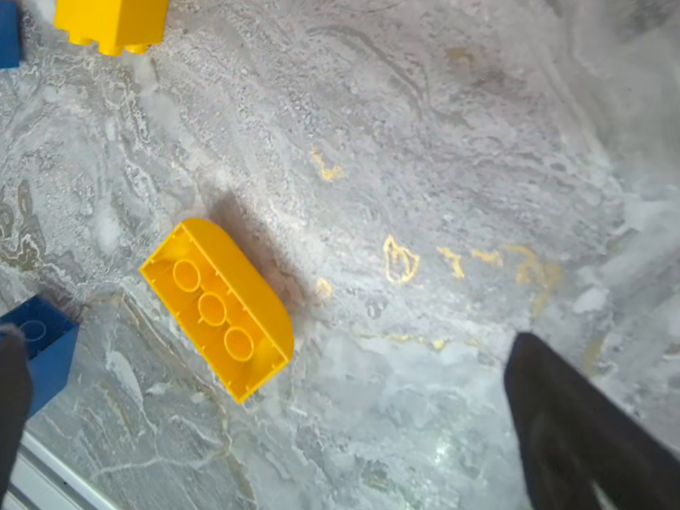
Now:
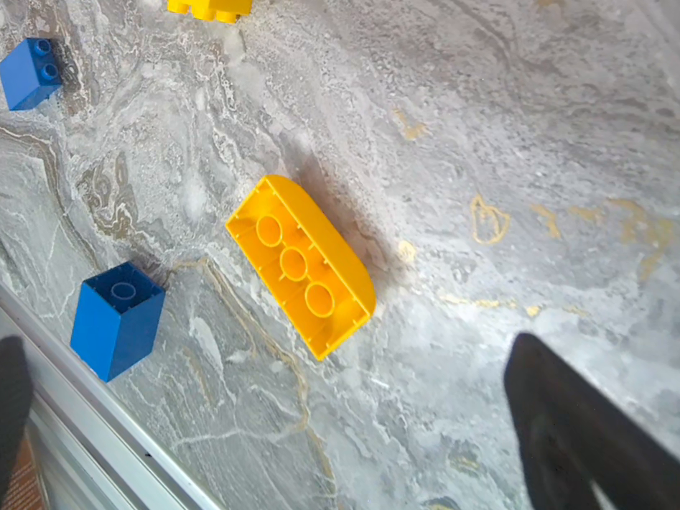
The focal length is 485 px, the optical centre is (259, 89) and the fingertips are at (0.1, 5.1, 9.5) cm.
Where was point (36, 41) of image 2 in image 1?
out of view
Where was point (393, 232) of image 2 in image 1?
[310, 270]
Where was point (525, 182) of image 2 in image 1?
[434, 226]
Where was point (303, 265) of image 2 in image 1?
[221, 310]
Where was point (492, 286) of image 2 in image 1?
[403, 321]
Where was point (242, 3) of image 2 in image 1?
[153, 33]
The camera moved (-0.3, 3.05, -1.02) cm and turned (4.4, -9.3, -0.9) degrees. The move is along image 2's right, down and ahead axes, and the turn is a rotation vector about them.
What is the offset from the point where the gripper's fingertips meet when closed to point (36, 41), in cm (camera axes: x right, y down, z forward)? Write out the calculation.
Match in image 1: out of view, so can't triangulate
Depth ≈ 30.9 cm
Right of the camera ≈ -14.2 cm
Down from the camera ≈ -2.9 cm
Offset = (right, down, depth) − fingertips = (-14.2, -2.9, 30.9) − (0.1, 5.1, 9.5) = (-14.3, -8.0, 21.4) cm
Would closing now pinch that exact spot? no
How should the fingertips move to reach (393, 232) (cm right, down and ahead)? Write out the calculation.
Match in image 1: (310, 270)
Lens distortion: small
With the camera's turn undone = (310, 270) rotated by (-4.4, 9.3, 0.9) degrees = (391, 322)
Parallax in y = 322 − 232 = 90 px
Pixels from centre = 322 − 89 = 233 px
Depth = (focal length × move down − pixels from centre × move ahead) / parallax = (485 × 3.05 − 233 × (-1.02)) / 90 = (1479.25 − (-237.66)) / 90 = 1716.91 / 90 = 19.1 cm
Right of the camera ≈ 5.3 cm
Down from the camera ≈ 5.2 cm
Offset = (right, down, depth) − fingertips = (5.3, 5.2, 19.1) − (0.1, 5.1, 9.5) = (5.2, 0.1, 9.6) cm
Would closing now pinch that exact spot? no
